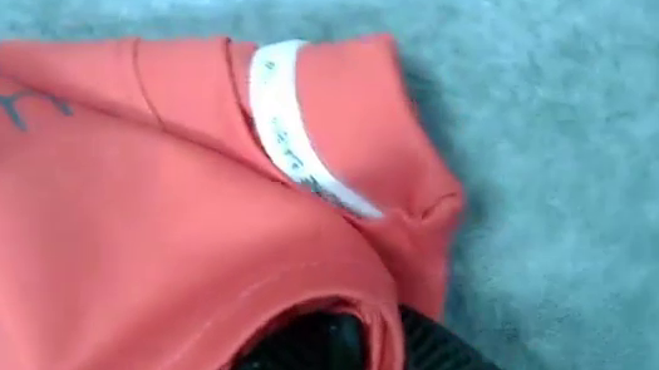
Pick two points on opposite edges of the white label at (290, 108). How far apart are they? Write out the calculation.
Physical size ≈ 3.3 cm
Endpoints: (263, 46), (330, 198)
Size in the image = √((330 - 263)² + (198 - 46)²) = 166 px
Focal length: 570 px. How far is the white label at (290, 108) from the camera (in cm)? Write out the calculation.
Depth = focal length · physical size / size in the image = 570 · 3.3 / 166 = 11.3 cm
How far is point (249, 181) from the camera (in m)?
0.120
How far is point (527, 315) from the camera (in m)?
0.162
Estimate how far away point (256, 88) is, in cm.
11.4
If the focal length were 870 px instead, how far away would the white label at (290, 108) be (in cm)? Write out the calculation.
Depth = focal length · physical size / size in the image = 870 · 3.3 / 166 = 17.3 cm
